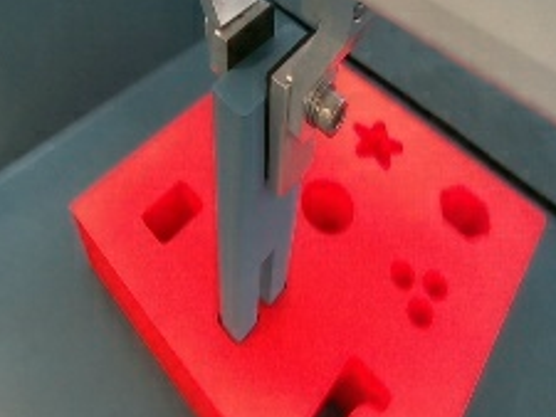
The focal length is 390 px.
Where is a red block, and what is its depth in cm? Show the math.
Position in the image: (389, 284)
Opposite edges: (191, 404), (497, 178)
Size in pixels = sqrt((497 - 191)**2 + (404 - 178)**2) = 380 px
Physical size ~ 23.8 cm
Depth = focal length * physical size / size in pixels = 390 * 23.8 / 380 = 24.4 cm
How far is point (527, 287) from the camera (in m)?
0.29
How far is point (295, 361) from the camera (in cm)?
20.1
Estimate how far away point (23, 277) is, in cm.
27.0
